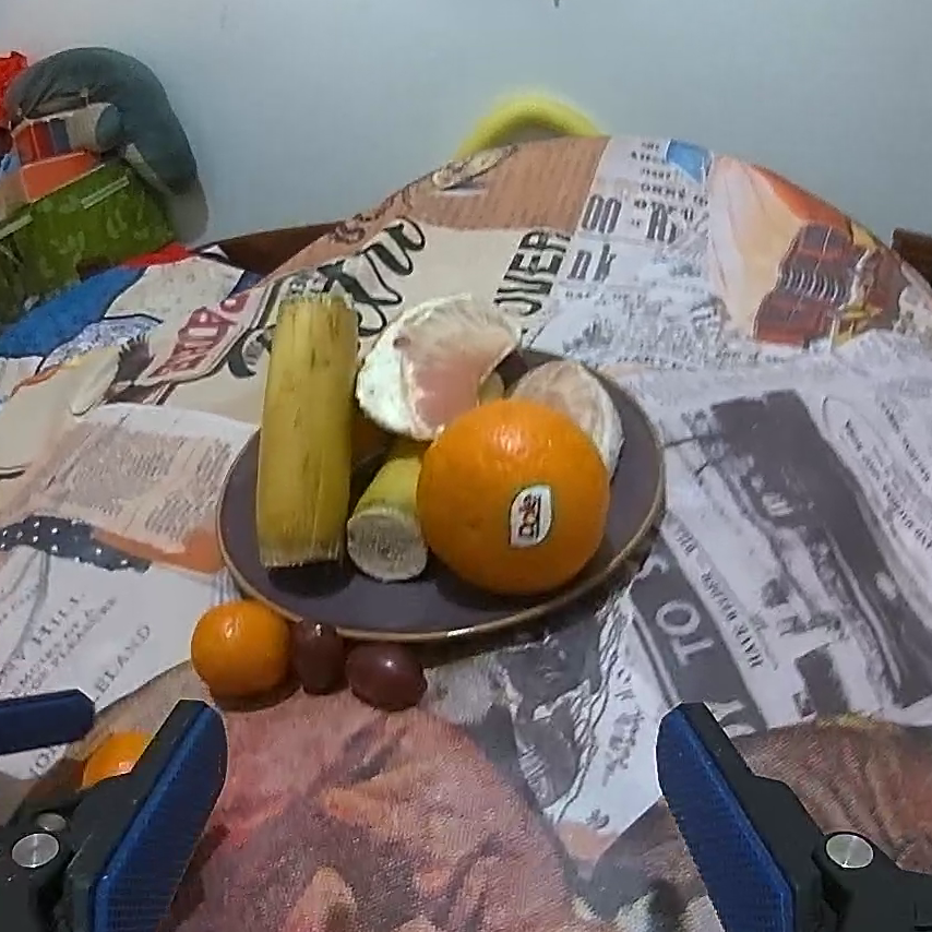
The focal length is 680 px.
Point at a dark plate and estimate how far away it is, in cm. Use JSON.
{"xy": [435, 605], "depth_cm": 24.4}
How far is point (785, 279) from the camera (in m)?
0.435
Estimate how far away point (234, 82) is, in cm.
132.0
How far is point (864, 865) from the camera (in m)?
0.066
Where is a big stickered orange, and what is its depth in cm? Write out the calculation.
Position in the image: (514, 487)
Endpoints: (497, 593), (529, 401)
Span in pixels = sqrt((529 - 497)^2 + (593 - 401)^2) = 195 px
Physical span: about 6.4 cm
Depth = focal length * physical span / span in pixels = 680 * 6.4 / 195 = 22.3 cm
